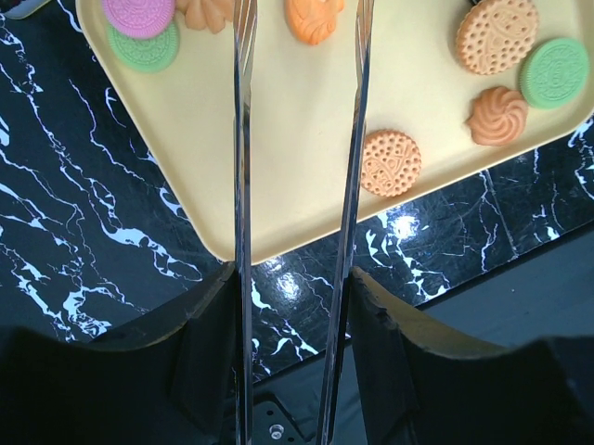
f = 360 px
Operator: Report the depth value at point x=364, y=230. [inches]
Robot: 11.4 inches
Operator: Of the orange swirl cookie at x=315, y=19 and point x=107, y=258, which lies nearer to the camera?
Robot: the orange swirl cookie at x=315, y=19
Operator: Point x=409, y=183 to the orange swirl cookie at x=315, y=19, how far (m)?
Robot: 0.127 meters
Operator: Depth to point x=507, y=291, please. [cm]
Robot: 31.1 centimeters
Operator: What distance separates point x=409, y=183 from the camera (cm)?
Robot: 26.3 centimeters
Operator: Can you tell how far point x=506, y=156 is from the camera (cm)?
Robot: 26.1 centimeters
